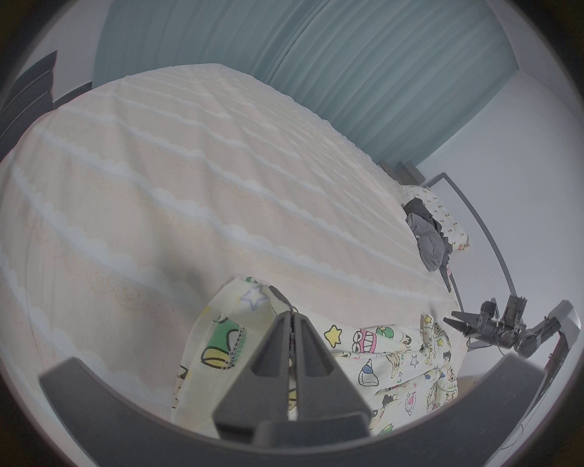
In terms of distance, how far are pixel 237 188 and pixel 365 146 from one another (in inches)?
60.74

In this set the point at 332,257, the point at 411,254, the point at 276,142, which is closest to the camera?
the point at 332,257

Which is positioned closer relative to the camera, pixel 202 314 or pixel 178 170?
pixel 202 314

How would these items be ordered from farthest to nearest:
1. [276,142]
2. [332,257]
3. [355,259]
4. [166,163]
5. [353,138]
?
[353,138] → [276,142] → [355,259] → [332,257] → [166,163]

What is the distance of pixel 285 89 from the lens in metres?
0.888

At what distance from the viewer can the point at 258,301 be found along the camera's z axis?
11.4 centimetres

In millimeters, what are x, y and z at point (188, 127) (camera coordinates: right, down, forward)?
(-160, -166, 189)

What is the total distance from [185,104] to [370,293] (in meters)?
0.479

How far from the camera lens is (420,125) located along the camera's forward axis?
1.046 m

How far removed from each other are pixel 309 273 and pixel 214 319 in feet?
0.369

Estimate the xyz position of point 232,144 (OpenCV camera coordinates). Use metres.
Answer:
(-0.093, -0.141, 0.220)

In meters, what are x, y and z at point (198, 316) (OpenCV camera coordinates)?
(-0.067, 0.060, 0.097)

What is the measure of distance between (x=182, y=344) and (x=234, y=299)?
0.167 ft

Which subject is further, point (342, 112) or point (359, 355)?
point (342, 112)

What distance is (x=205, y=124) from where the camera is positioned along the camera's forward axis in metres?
0.212

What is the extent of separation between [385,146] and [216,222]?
5.619 feet

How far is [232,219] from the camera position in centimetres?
15.8

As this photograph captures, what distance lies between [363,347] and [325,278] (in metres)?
0.097

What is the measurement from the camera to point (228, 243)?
0.142 metres

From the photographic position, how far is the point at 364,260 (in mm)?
258

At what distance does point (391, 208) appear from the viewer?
1.814 ft

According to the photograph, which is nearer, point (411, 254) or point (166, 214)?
point (166, 214)

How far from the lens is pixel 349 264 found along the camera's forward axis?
0.229 metres
